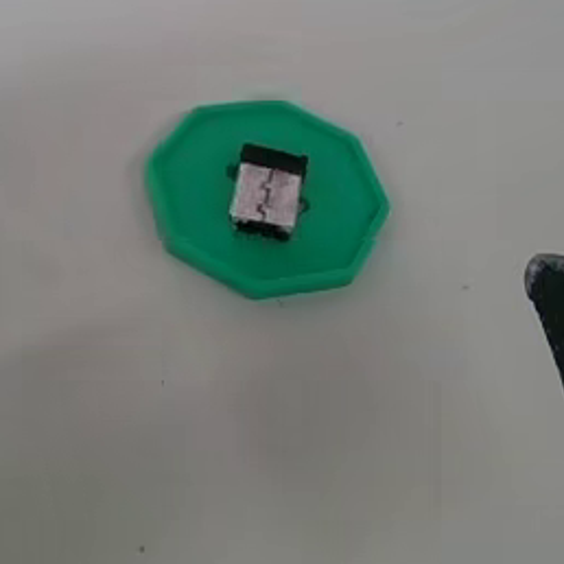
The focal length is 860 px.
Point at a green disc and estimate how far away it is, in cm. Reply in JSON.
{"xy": [324, 254], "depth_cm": 16.5}
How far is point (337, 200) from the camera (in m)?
0.174
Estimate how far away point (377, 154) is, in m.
0.185
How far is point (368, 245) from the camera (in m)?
0.166
